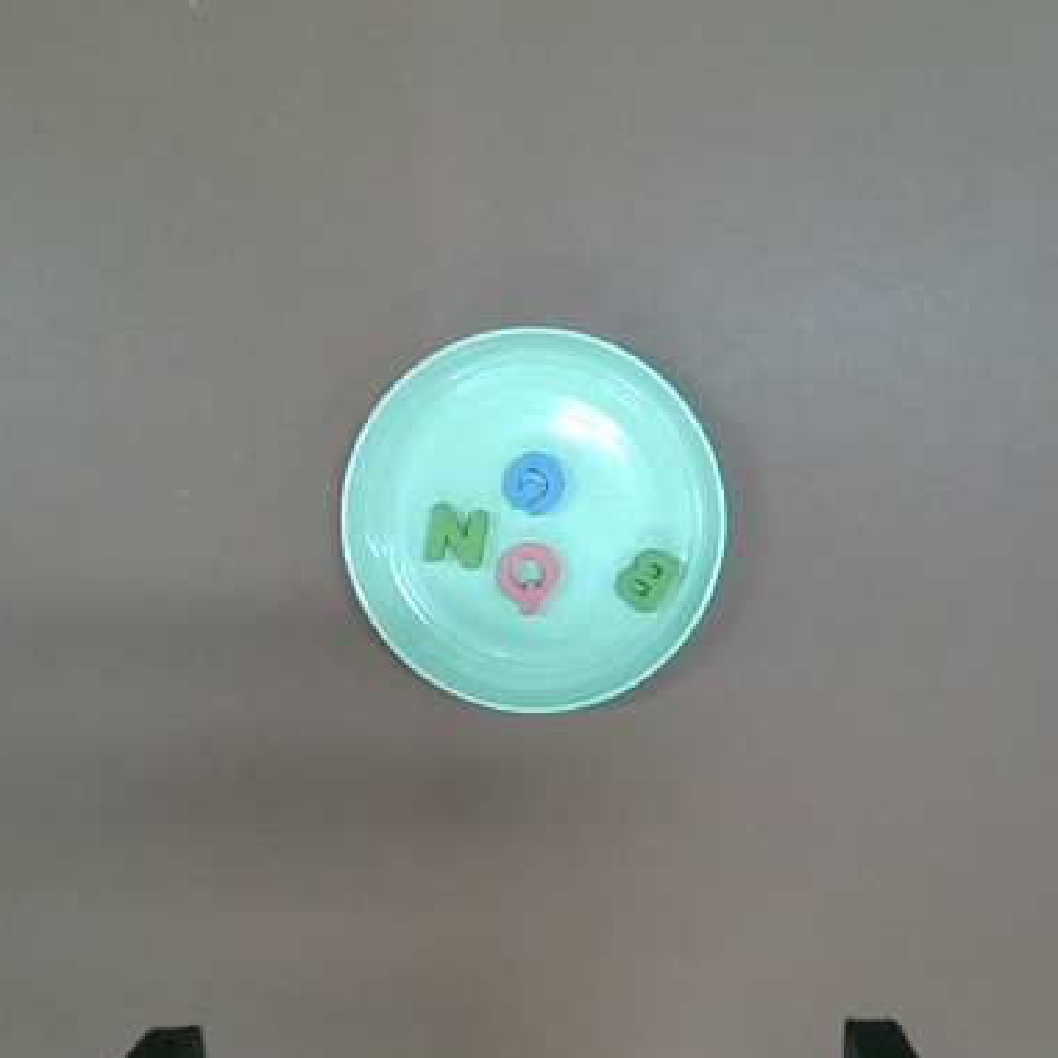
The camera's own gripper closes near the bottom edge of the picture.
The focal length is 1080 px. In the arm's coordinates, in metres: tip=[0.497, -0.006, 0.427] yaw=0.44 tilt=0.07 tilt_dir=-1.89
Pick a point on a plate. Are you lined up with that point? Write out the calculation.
Plate: at (530, 491)
Where the gripper would land: (608, 627)
Error right in the picture ≈ -0.042 m
Error up in the picture ≈ 0.073 m
Picture right, in the arm's axes = (cos(yaw), sin(yaw)) = (cos(0.44), sin(0.44)) = (0.905, 0.426)
Picture up, in the arm's axes = (-sin(yaw), cos(yaw)) = (-0.426, 0.905)
Move = error right * picture right + error up * picture up = -0.042 * (0.905, 0.426) + 0.073 * (-0.426, 0.905) = (-0.069, 0.048) m
New position = tip + move = (0.497, -0.006) + (-0.069, 0.048) = (0.428, 0.042) m
Length of the move = sqrt((-0.069)^2 + 0.048^2) = 0.084 m
Lined up (within 0.02 m)? 0.084 >= 0.02, so no
